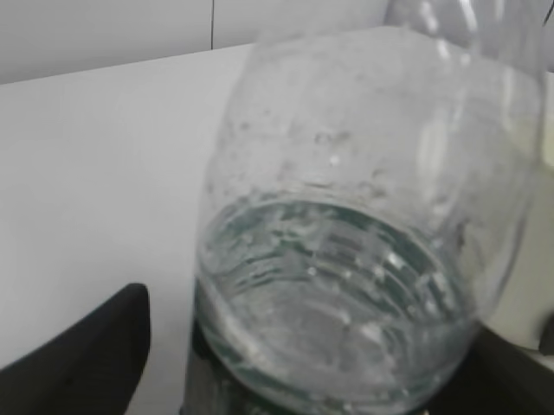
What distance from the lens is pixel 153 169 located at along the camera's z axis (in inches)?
10.30

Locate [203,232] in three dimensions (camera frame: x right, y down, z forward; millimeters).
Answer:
(-38, 20, 222)

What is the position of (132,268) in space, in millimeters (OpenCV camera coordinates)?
(-66, 34, 194)

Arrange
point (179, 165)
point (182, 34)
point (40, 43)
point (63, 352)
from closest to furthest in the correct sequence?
point (63, 352), point (179, 165), point (40, 43), point (182, 34)

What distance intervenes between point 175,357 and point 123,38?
13.19 inches

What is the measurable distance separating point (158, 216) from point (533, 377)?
186 mm

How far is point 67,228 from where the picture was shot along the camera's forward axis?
209 millimetres

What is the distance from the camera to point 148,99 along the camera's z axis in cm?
34.2

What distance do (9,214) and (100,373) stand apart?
0.157m

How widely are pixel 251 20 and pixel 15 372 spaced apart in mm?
495

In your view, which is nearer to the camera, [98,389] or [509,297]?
[98,389]

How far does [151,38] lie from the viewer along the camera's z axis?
16.71 inches

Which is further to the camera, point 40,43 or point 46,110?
point 40,43

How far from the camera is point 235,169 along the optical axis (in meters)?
0.278

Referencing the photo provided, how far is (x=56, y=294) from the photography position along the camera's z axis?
17.7 centimetres

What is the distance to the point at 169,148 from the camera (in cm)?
28.5

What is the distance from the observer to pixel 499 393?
0.254ft
